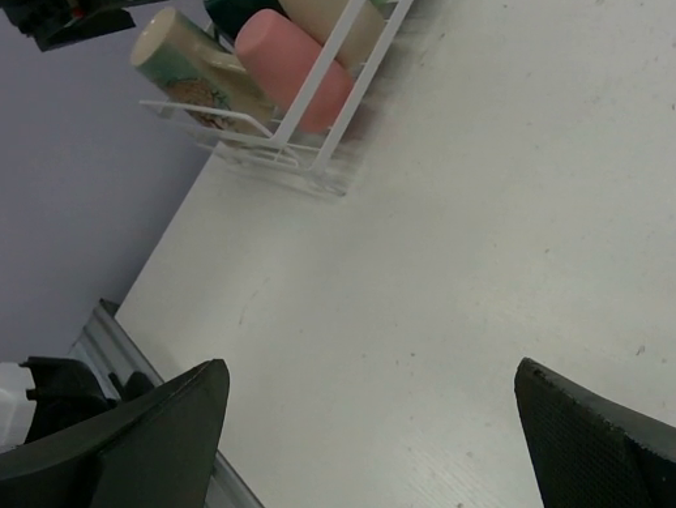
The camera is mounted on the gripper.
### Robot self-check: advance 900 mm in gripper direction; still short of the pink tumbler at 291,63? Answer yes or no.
No.

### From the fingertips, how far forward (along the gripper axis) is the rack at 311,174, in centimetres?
33.9

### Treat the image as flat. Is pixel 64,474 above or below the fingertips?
Below.

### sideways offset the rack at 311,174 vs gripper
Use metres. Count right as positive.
-0.061

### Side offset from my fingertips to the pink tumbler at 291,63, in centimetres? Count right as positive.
-7.4

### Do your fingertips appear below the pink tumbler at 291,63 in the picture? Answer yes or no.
Yes.

